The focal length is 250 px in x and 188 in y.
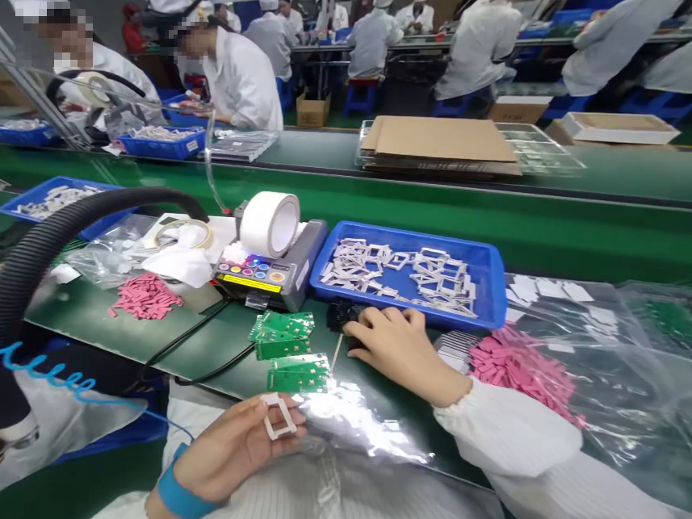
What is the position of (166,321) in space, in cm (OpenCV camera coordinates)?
(-29.1, 13.7, 35.4)

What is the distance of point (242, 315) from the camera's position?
1.360 feet

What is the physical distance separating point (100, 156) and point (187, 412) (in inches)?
46.94

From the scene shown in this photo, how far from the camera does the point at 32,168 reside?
1.03 metres

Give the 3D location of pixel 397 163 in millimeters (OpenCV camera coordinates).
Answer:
(126, -342, 728)

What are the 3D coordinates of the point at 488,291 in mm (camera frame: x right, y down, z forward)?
(190, 59, 419)

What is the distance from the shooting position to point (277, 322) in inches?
14.53

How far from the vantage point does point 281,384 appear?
12.66 inches

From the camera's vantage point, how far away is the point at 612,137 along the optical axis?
171.7 centimetres

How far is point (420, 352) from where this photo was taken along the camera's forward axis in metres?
0.30

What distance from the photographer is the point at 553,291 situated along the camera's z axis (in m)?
0.47

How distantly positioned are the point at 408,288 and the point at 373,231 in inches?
5.47

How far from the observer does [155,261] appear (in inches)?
11.00

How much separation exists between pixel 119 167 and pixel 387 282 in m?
1.35

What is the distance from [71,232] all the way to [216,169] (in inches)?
28.64

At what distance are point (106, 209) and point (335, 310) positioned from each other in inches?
13.09

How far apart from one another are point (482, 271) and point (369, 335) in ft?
0.80

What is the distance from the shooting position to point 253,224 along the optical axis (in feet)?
0.80
